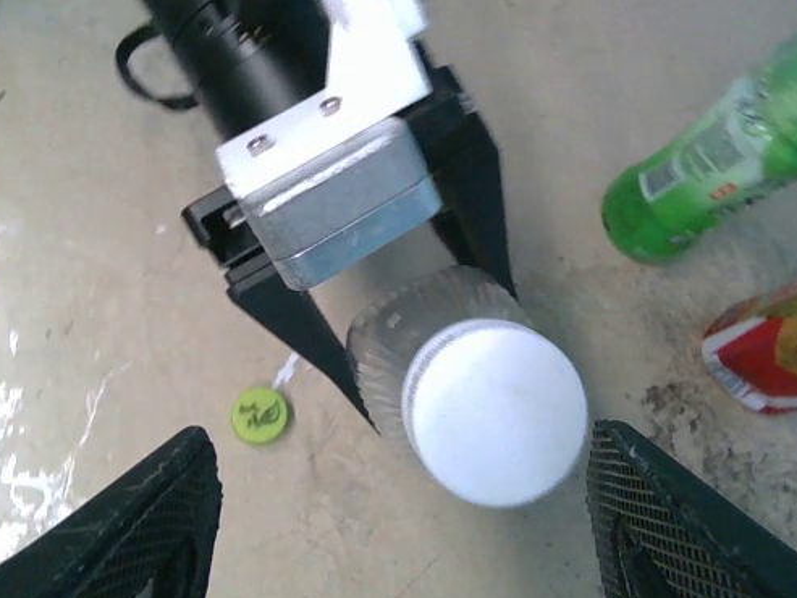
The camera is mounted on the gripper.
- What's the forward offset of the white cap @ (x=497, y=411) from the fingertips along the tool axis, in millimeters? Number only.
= 36
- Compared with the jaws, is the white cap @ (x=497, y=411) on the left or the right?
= right
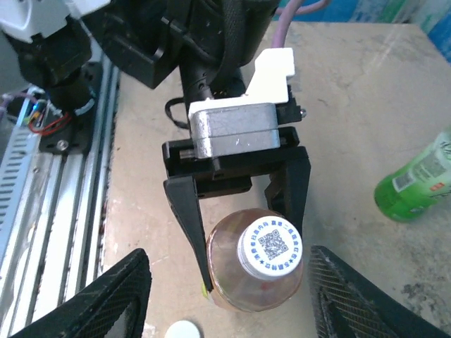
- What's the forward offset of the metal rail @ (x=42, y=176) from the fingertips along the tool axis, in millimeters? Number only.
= 264
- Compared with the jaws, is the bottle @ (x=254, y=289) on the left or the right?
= right
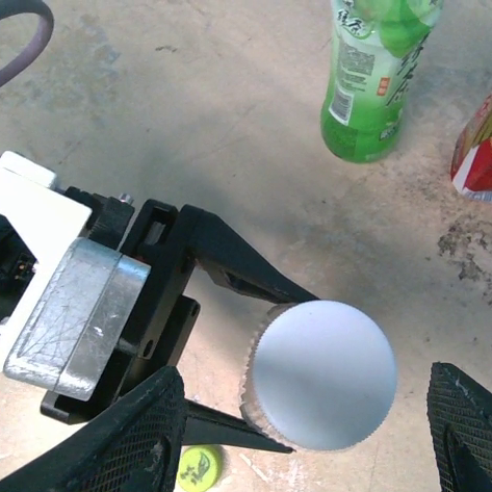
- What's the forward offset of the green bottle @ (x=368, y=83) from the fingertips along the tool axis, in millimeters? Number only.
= 218
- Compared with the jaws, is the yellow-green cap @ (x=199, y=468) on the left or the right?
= left
